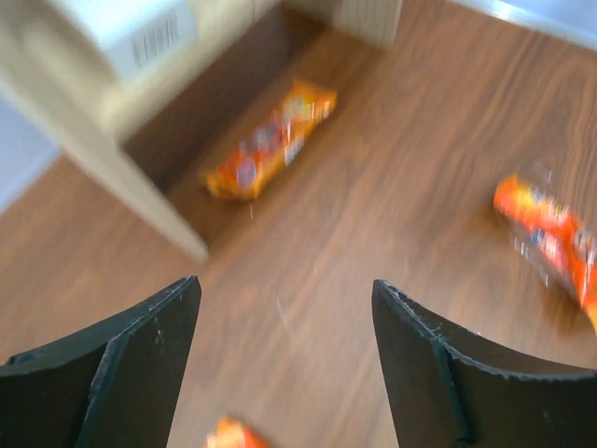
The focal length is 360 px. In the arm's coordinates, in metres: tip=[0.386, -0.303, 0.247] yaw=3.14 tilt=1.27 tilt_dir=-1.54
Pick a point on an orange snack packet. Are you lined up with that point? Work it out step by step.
Orange snack packet: pixel (233, 434)
Where the gripper would land if it went straight down: (316, 349)
Gap right in the image ≈ -0.073 m
Gap up in the image ≈ -0.072 m
Image right, in the arm's axes = (cos(yaw), sin(yaw)) = (cos(3.14), sin(3.14)) = (-1.000, 0.002)
Image up, in the arm's axes = (-sin(yaw), cos(yaw)) = (-0.002, -1.000)
Move = gap right * image right + gap up * image up = -0.073 * (-1.000, 0.002) + (-0.072) * (-0.002, -1.000) = (0.073, 0.072) m
Goal = tip + move = (0.386, -0.303) + (0.073, 0.072) = (0.459, -0.231) m
Length of the move = sqrt(0.073^2 + 0.072^2) = 0.103 m
Lined up (within 0.02 m)? 0.103 >= 0.02, so no
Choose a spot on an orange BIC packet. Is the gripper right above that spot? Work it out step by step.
Orange BIC packet: pixel (259, 158)
Where the gripper would land if it went straight down: (316, 349)
Gap right in the image ≈ -0.057 m
Gap up in the image ≈ 0.202 m
Image right, in the arm's axes = (cos(yaw), sin(yaw)) = (cos(3.14), sin(3.14)) = (-1.000, 0.002)
Image up, in the arm's axes = (-sin(yaw), cos(yaw)) = (-0.002, -1.000)
Move = gap right * image right + gap up * image up = -0.057 * (-1.000, 0.002) + 0.202 * (-0.002, -1.000) = (0.057, -0.202) m
Goal = tip + move = (0.386, -0.303) + (0.057, -0.202) = (0.443, -0.505) m
Length of the move = sqrt(0.057^2 + (-0.202)^2) = 0.210 m
Lined up (within 0.02 m)? 0.210 >= 0.02, so no
